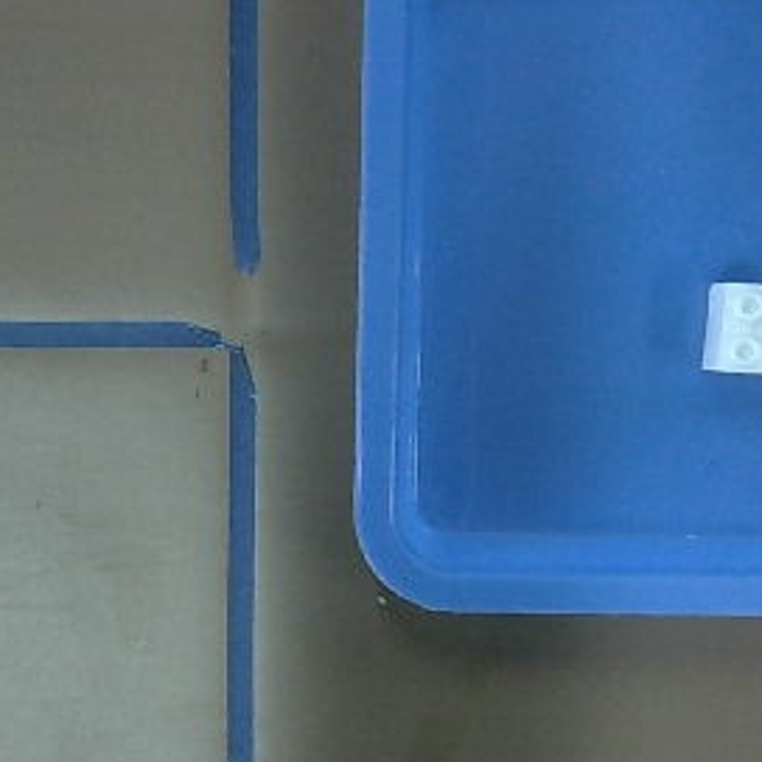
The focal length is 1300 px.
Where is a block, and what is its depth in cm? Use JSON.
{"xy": [760, 326], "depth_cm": 46.9}
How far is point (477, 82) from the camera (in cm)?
47.5
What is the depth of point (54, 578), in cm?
50.8
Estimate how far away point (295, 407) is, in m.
0.50
